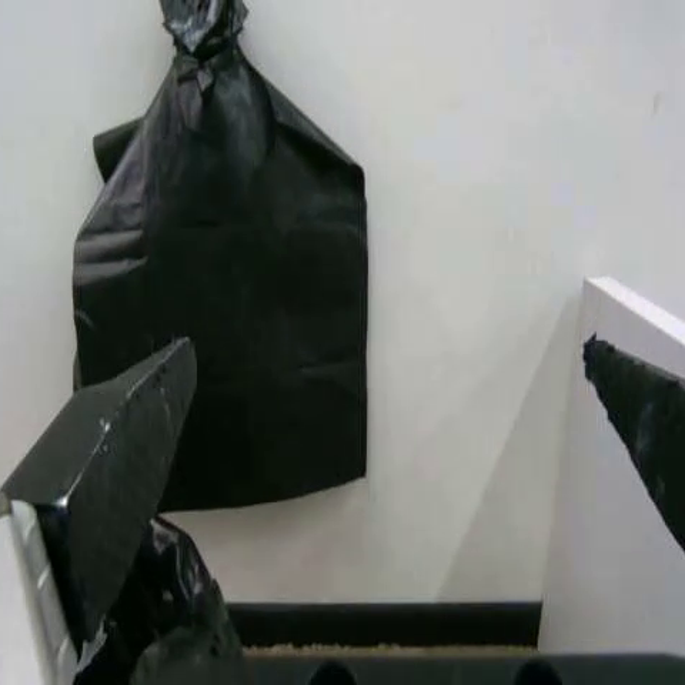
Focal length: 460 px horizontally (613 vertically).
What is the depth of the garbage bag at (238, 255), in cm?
48.4
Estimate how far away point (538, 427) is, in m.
0.60
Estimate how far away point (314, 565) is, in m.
0.65
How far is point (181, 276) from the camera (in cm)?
47.4
